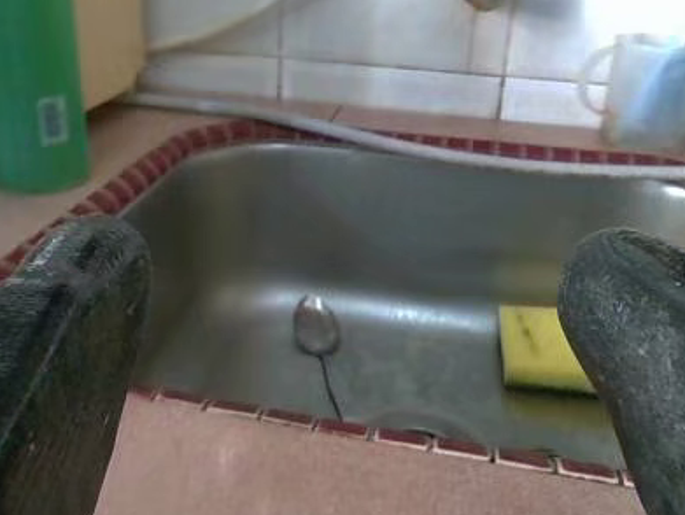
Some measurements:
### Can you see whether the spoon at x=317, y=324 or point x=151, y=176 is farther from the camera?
the spoon at x=317, y=324

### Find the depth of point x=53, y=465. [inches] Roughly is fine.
3 inches

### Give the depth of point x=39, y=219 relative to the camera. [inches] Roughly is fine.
15 inches

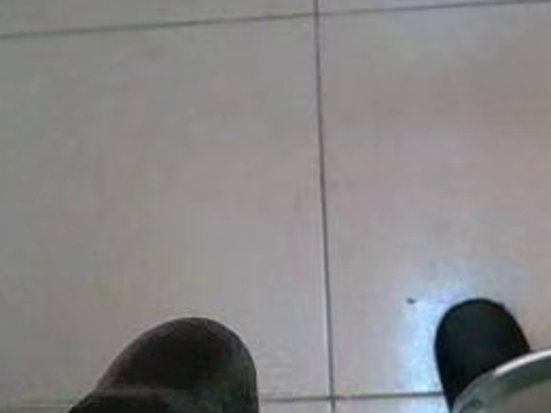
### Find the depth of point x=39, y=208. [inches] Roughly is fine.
27 inches

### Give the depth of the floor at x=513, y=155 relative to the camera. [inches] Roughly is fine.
24 inches

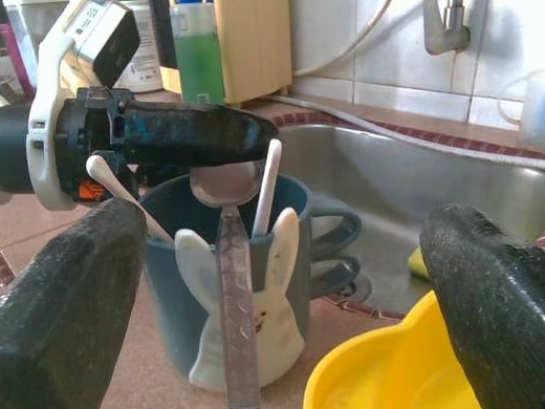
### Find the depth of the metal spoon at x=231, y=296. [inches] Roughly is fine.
5 inches

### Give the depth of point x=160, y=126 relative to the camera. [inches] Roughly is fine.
8 inches

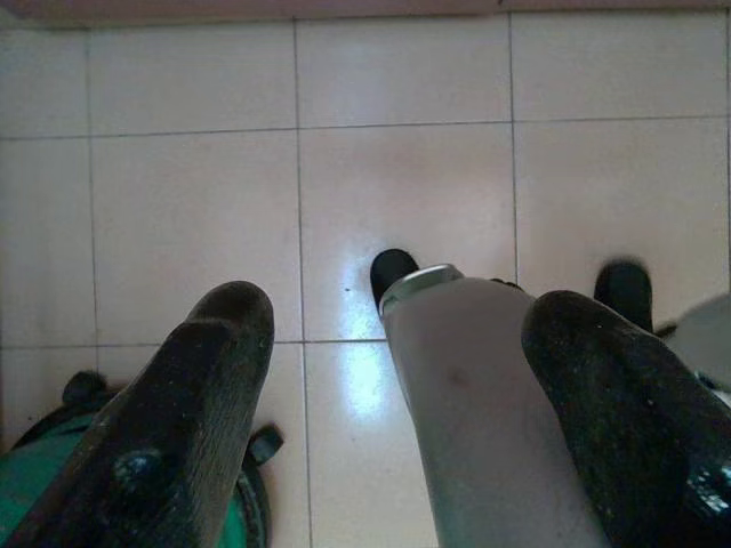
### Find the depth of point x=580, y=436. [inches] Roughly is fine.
3 inches

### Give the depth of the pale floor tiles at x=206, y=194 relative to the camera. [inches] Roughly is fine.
25 inches

